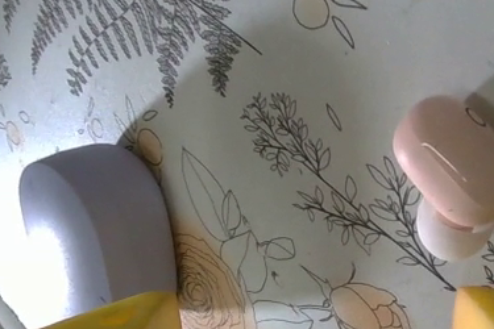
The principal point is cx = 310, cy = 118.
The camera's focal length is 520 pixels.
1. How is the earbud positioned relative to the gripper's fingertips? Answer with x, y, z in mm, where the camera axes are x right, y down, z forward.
[22, -29, -13]
